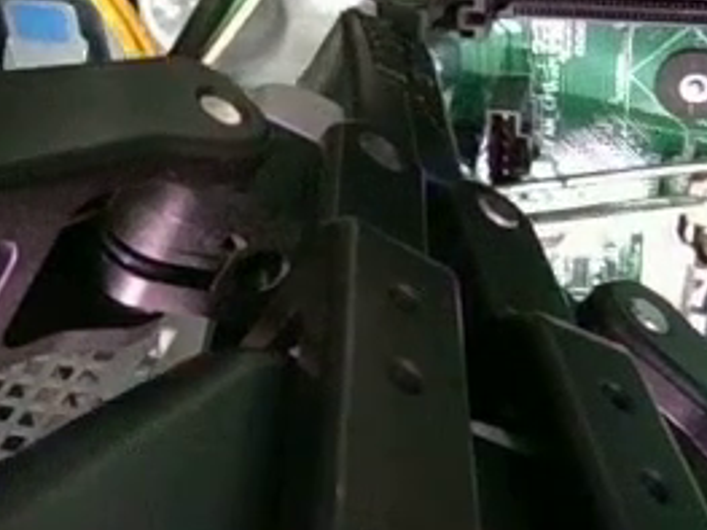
**Say whether pixel <700, 515> is located less than 5.2 cm from the camera that shot this. Reply YES or NO.**
NO

**Determine whether pixel <197, 270> or pixel <299, 60> is closer to the camera. Tell me briefly.**
The nearer one is pixel <197, 270>.

**How far does the camera sit from pixel <681, 17>? Tell me briefly.**
The depth is 15.1 cm.

**Distance between pixel <700, 515> and pixel <256, 240> please
Tell me briefly.**
Roughly 5.1 cm in a straight line.

**Could you tell me how far apart pixel <681, 17> and pixel <267, 1> really are? Tell me briefly.**
Close to 7.1 cm.

**I'd like the distance from the camera to pixel <256, 240>. Tell me briefly.**
It's 11.4 cm away.

**What distance separates pixel <603, 103> from the camera? Tell me briefly.**
16.9 cm.

